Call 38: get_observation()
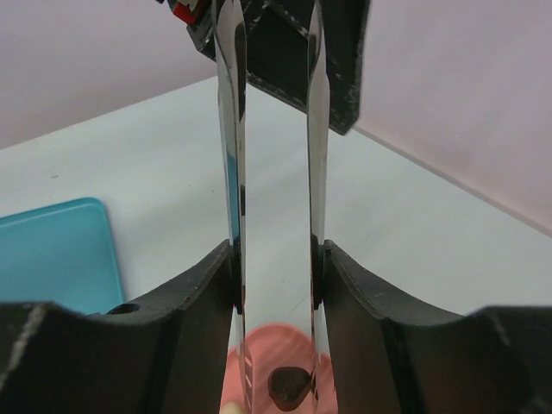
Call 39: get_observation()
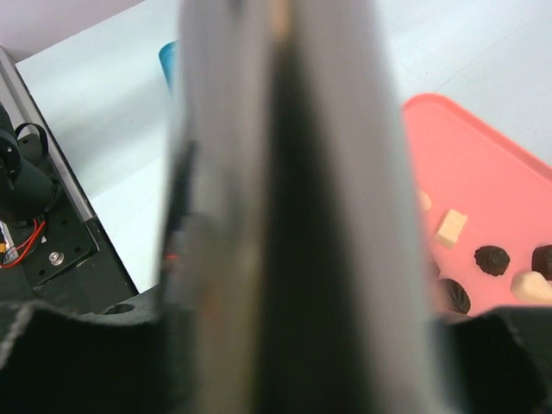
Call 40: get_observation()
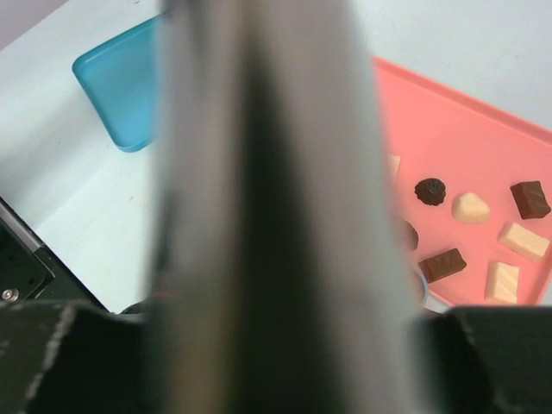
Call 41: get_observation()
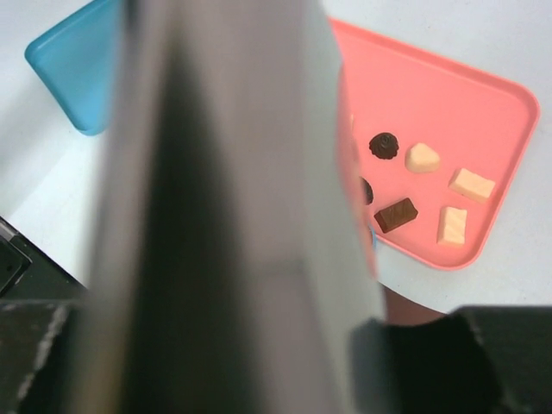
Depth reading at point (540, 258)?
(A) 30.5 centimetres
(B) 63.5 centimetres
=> (A)
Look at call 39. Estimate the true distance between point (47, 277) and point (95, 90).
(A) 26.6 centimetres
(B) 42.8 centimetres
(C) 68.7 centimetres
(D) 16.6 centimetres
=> (A)
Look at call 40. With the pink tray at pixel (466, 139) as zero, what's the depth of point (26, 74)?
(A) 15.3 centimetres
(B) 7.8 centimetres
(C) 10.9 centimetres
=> (C)
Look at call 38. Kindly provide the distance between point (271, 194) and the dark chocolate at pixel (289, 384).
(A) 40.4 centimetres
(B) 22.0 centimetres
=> (B)
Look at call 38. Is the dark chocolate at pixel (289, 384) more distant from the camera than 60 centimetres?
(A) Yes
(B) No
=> (B)
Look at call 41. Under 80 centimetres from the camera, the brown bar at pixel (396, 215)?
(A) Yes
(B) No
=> (A)
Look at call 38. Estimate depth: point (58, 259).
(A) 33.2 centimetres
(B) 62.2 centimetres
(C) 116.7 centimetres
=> (A)
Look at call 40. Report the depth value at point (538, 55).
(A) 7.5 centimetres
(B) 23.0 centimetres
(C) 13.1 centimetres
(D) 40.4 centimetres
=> (D)
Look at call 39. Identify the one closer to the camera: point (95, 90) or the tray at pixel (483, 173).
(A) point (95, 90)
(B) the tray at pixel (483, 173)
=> (B)
